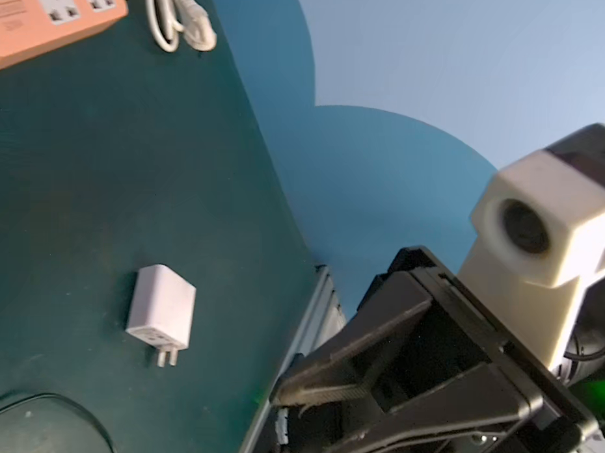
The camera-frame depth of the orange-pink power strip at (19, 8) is 0.272 m.
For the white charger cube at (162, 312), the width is 0.052 m.
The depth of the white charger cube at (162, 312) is 0.334 m.
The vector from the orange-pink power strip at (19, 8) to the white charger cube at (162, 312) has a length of 0.215 m.
